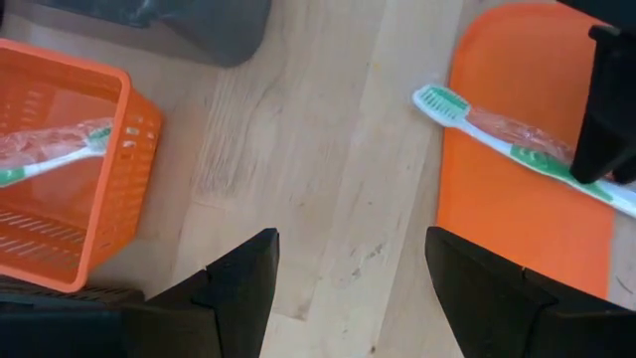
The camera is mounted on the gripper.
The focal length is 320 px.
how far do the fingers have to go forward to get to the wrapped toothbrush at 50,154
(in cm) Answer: Along the gripper's pointing direction, the wrapped toothbrush at 50,154 lies ahead of the fingertips by 8.2 centimeters.
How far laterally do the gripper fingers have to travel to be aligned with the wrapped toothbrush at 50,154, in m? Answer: For the fingers to line up with the wrapped toothbrush at 50,154, the hand should shift 0.167 meters left.
